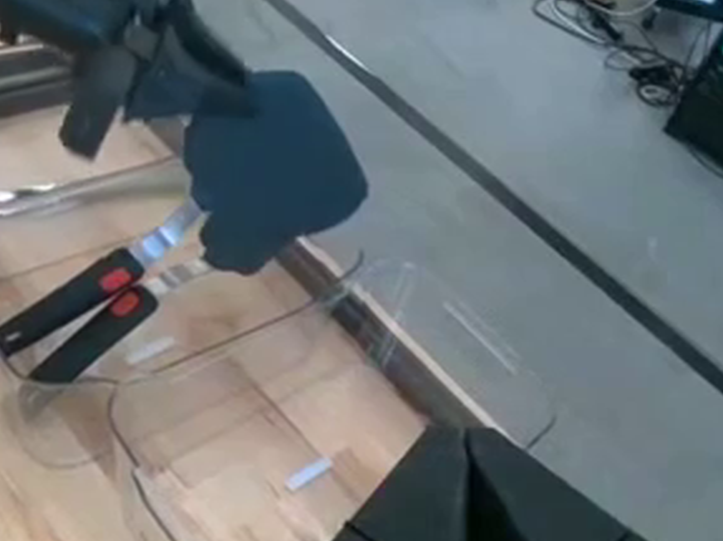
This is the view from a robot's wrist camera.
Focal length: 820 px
Pixel 409,237 is at a depth of 7 feet.
Measured point to point, the black-red handle at 79,308 and pixel 578,81 are 9 feet apart.
As far as I can tell, the black-red handle at 79,308 is 2 feet from the camera.
